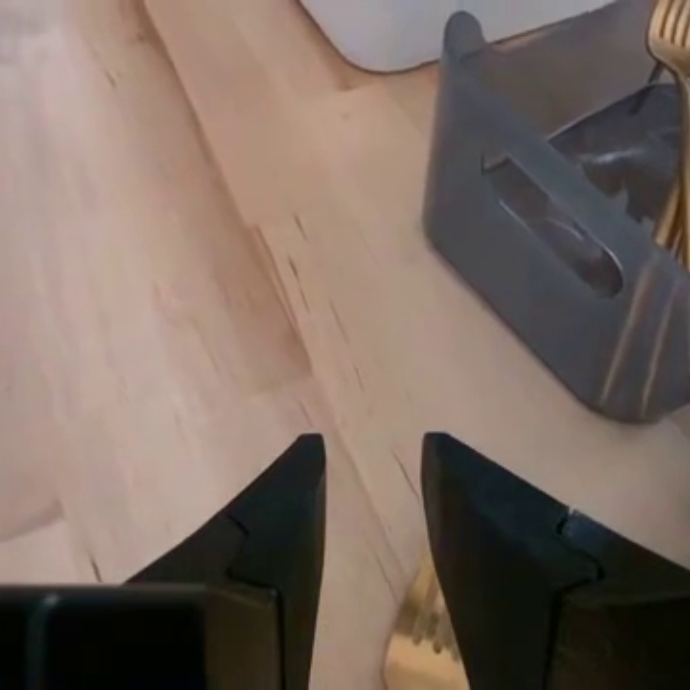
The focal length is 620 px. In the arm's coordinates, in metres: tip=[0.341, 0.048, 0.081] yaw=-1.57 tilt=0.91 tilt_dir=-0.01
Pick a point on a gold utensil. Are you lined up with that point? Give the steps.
Gold utensil: at (413, 643)
Where the gripper would land if it went straight down: (354, 572)
Gap right in the picture ≈ 0.017 m
Gap up in the picture ≈ -0.020 m
Picture right, in the arm's axes = (cos(yaw), sin(yaw)) = (cos(-1.57), sin(-1.57)) = (0.001, -1.000)
Picture up, in the arm's axes = (-sin(yaw), cos(yaw)) = (1.000, 0.001)
Move = gap right × picture right + gap up × picture up = 0.017 × (0.001, -1.000) + (-0.020) × (1.000, 0.001) = (-0.020, -0.017) m
Goal = tip + move = (0.341, 0.048) + (-0.020, -0.017) = (0.321, 0.031) m
Length of the move = √((-0.020)² + (-0.017)²) = 0.026 m
Lined up (within 0.02 m)? 0.026 ≥ 0.02, so no
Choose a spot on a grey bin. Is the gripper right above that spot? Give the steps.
Grey bin: at (616, 288)
Where the gripper would land if it went straight down: (354, 572)
Gap right in the picture ≈ 0.080 m
Gap up in the picture ≈ 0.074 m
Picture right, in the arm's axes = (cos(yaw), sin(yaw)) = (cos(-1.57), sin(-1.57)) = (0.001, -1.000)
Picture up, in the arm's axes = (-sin(yaw), cos(yaw)) = (1.000, 0.001)
Move = gap right × picture right + gap up × picture up = 0.080 × (0.001, -1.000) + 0.074 × (1.000, 0.001) = (0.074, -0.080) m
Goal = tip + move = (0.341, 0.048) + (0.074, -0.080) = (0.415, -0.032) m
Length of the move = √(0.074² + (-0.080)²) = 0.109 m
Lined up (within 0.02 m)? 0.109 ≥ 0.02, so no
